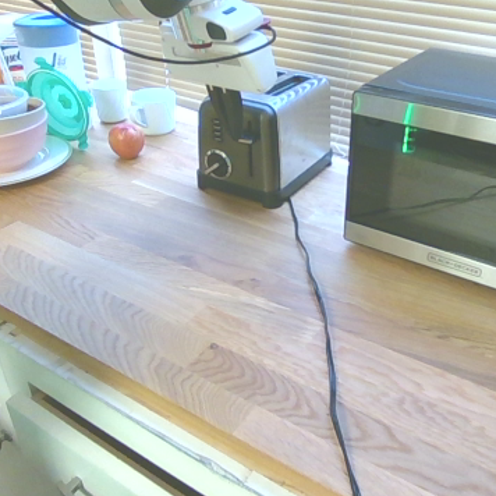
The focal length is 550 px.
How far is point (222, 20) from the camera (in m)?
0.693
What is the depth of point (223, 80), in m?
0.775
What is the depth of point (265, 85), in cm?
72.9
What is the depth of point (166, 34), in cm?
79.9
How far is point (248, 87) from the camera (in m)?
0.749
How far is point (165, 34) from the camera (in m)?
0.802
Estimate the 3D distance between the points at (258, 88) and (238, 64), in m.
0.040
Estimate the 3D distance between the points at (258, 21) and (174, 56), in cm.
17.3
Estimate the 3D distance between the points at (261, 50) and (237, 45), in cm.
3.2
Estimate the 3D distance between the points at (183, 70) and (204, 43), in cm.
9.4
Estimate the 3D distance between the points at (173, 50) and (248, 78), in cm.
15.0
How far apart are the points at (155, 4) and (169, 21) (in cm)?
19.8
